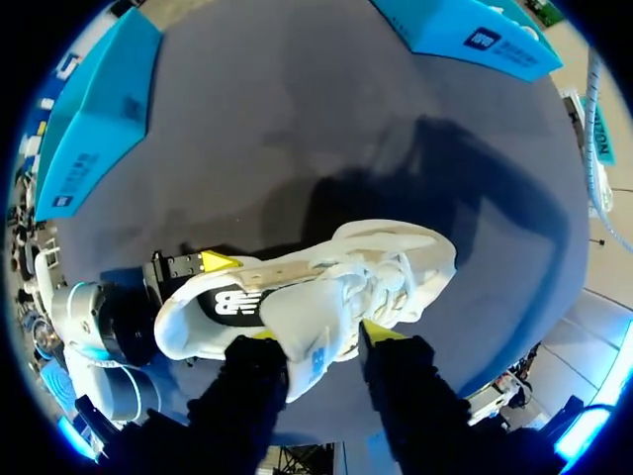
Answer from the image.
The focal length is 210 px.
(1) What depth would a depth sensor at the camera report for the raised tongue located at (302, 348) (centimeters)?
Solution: About 8.7 cm.
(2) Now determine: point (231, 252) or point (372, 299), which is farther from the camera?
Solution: Point (231, 252).
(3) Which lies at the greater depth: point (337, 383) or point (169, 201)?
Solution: Point (337, 383).
